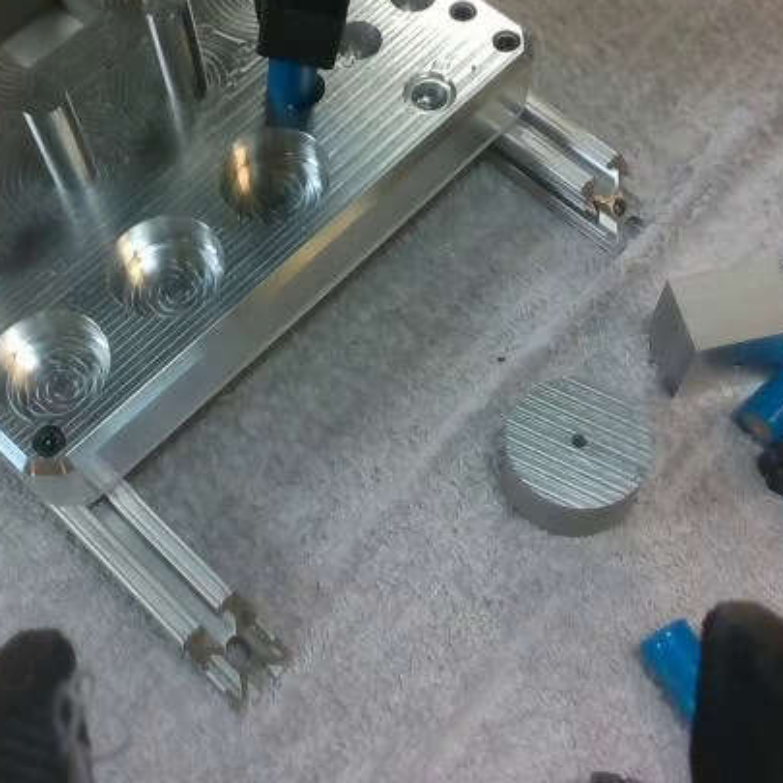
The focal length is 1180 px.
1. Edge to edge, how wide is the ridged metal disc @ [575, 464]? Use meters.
0.048 meters
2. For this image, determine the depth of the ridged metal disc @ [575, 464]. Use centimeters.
39.7 centimeters
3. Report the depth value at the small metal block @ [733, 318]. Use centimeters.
40.8 centimeters
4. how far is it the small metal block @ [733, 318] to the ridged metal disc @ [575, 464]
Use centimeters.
7.6 centimeters
